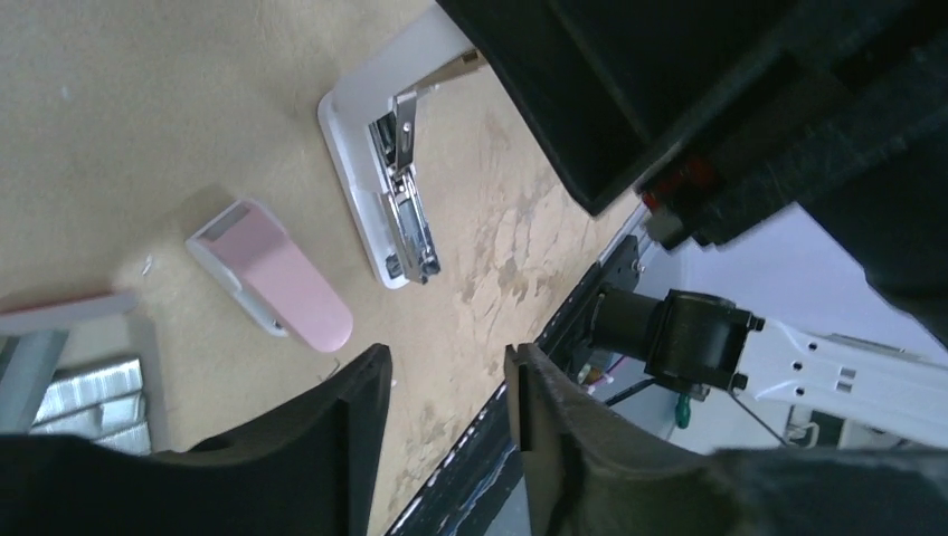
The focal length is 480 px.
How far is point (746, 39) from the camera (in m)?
0.09
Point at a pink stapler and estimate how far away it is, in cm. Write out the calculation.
Position in the image: (242, 246)
Edges: (215, 217), (339, 346)
Apparent size = √((339 − 215)² + (346 − 217)²) = 179 px
Physical size ≈ 6.7 cm
Depth = focal length × physical size ÷ apparent size = 480 × 6.7 ÷ 179 = 18.0 cm
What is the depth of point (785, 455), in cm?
3.3
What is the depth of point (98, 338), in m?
0.16
